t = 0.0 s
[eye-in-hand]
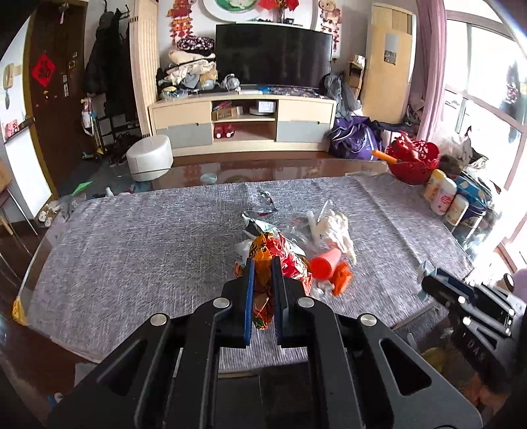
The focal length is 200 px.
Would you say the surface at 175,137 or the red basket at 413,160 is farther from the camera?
The surface at 175,137

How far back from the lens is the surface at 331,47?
Around 1.41 metres

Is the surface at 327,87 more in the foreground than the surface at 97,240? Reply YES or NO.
NO

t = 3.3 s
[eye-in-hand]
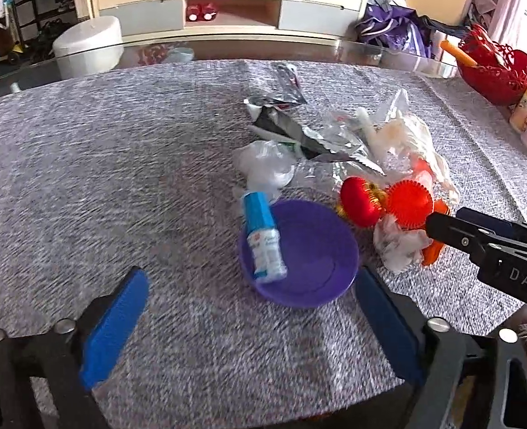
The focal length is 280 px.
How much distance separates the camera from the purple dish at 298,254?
Around 0.19 metres

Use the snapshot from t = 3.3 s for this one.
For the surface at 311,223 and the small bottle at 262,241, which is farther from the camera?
The surface at 311,223

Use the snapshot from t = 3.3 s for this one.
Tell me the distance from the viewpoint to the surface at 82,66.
Around 0.34 metres

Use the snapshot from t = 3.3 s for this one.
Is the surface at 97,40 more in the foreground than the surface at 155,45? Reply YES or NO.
NO

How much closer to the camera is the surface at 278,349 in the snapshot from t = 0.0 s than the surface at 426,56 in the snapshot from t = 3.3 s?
1.07 metres

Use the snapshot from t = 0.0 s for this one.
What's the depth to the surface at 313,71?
Around 1.56 metres

